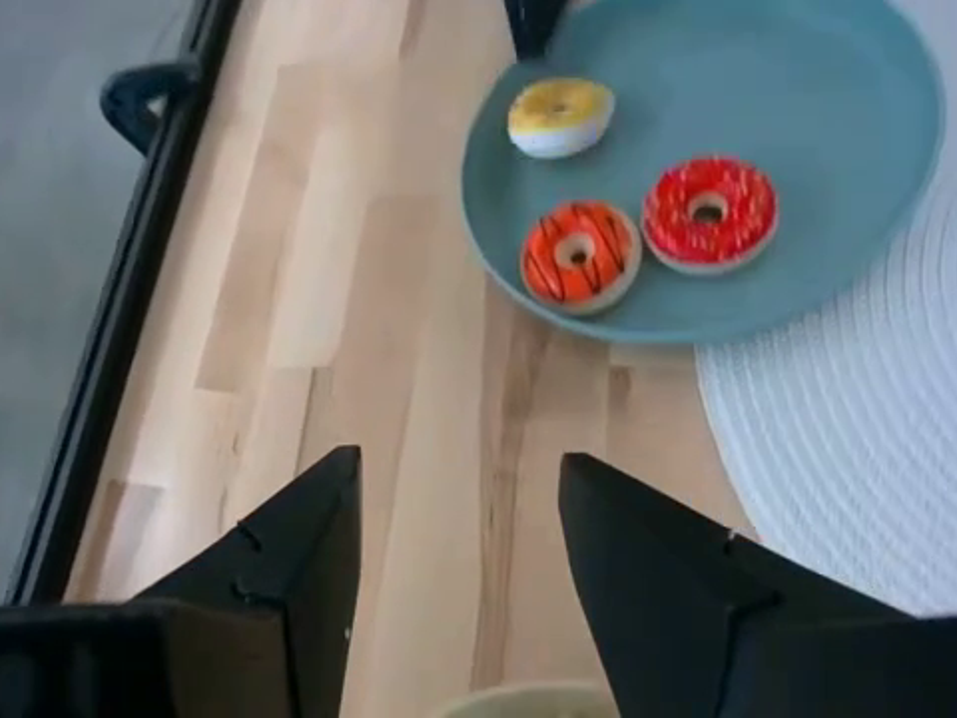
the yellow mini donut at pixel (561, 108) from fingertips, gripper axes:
0.06 m right, 0.07 m up and 0.22 m forward
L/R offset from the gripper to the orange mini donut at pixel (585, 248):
0.06 m right
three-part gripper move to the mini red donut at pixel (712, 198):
0.11 m right, 0.03 m up and 0.17 m forward
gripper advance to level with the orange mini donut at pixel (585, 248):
0.17 m
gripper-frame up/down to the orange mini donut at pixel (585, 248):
0.01 m up
